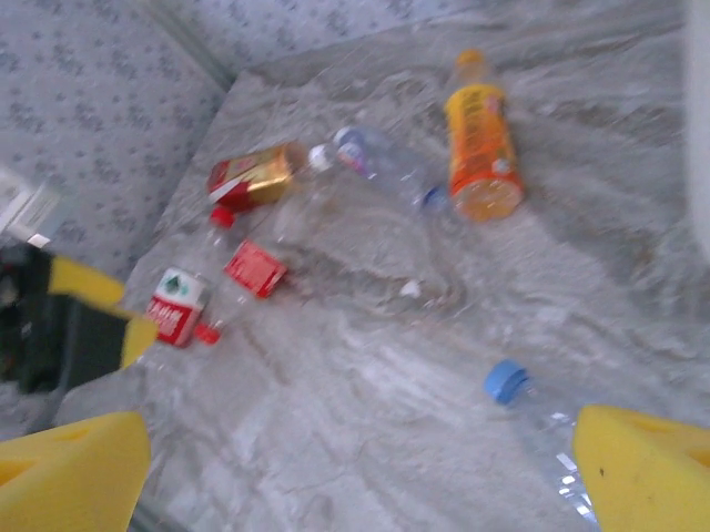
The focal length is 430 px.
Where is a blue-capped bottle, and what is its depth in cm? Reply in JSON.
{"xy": [546, 410], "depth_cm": 32.3}
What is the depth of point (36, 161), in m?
0.648
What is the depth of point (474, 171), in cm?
37.7
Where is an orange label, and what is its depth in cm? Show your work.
Location: (482, 149)
Edge pixels: (451, 141), (508, 135)
Span in the image = √((508 - 451)² + (141 - 135)²) = 57 px
True span ≈ 5.2 cm
Depth = focal length · true span / span in the image = 430 · 5.2 / 57 = 39.2 cm
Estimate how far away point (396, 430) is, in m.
0.374
